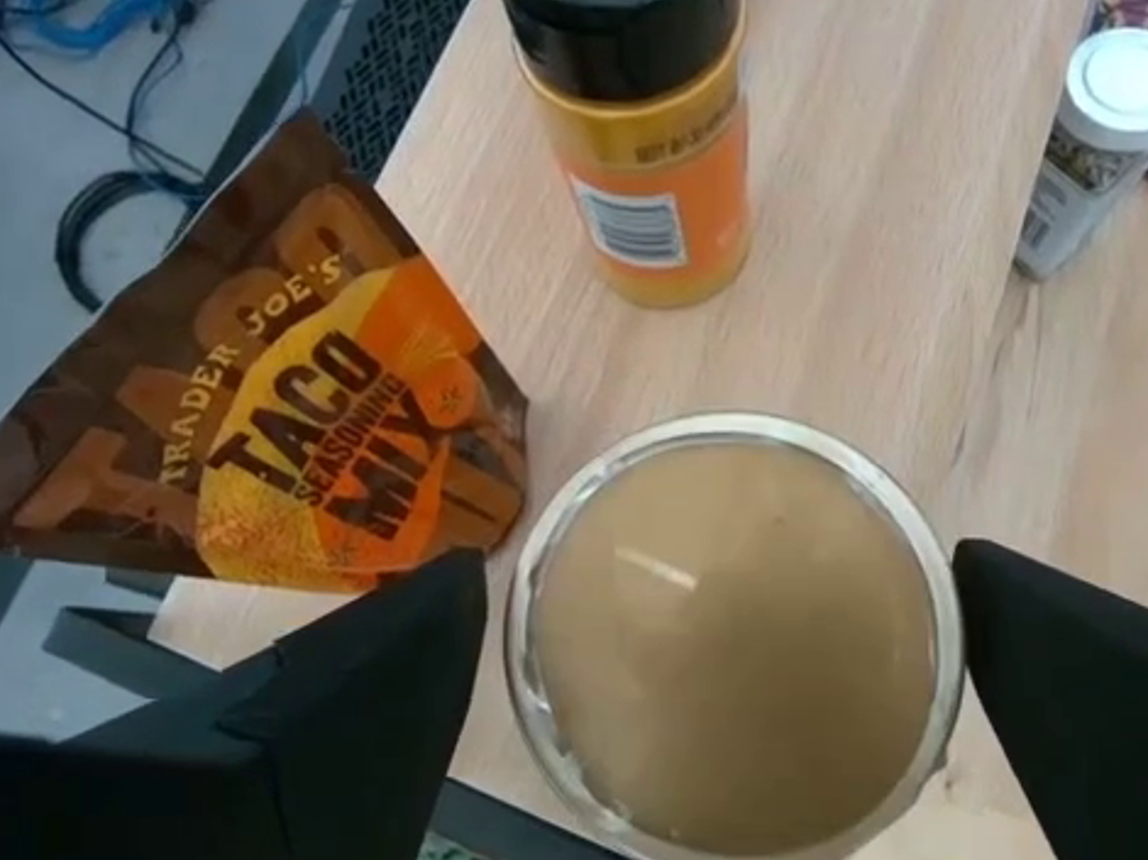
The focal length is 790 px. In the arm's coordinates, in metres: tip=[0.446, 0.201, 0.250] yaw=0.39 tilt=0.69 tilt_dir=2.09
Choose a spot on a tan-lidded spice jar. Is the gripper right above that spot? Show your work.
Tan-lidded spice jar: at (731, 636)
Where the gripper would land: (731, 580)
Offset right in the picture ≈ 0.000 m
Offset up in the picture ≈ -0.009 m
Picture right, in the arm's axes = (cos(yaw), sin(yaw)) = (cos(0.39), sin(0.39)) = (0.925, 0.380)
Picture up, in the arm's axes = (-sin(yaw), cos(yaw)) = (-0.380, 0.925)
Move = offset right · picture right + offset up · picture up = 0.000 · (0.925, 0.380) + (-0.009) · (-0.380, 0.925) = (0.003, -0.008) m
Goal = tip + move = (0.446, 0.201) + (0.003, -0.008) = (0.449, 0.193) m
Length of the move = √(0.003² + (-0.008)²) = 0.009 m
Lined up (within 0.02 m)? 0.009 < 0.02, so yes
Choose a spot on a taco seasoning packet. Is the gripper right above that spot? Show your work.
Taco seasoning packet: at (238, 414)
Where the gripper would land: (731, 580)
Offset right in the picture ≈ -0.087 m
Offset up in the picture ≈ 0.034 m
Picture right, in the arm's axes = (cos(yaw), sin(yaw)) = (cos(0.39), sin(0.39)) = (0.925, 0.380)
Picture up, in the arm's axes = (-sin(yaw), cos(yaw)) = (-0.380, 0.925)
Move = offset right · picture right + offset up · picture up = -0.087 · (0.925, 0.380) + 0.034 · (-0.380, 0.925) = (-0.093, -0.002) m
Goal = tip + move = (0.446, 0.201) + (-0.093, -0.002) = (0.353, 0.199) m
Length of the move = √((-0.093)² + (-0.002)²) = 0.093 m
Lined up (within 0.02 m)? 0.093 ≥ 0.02, so no
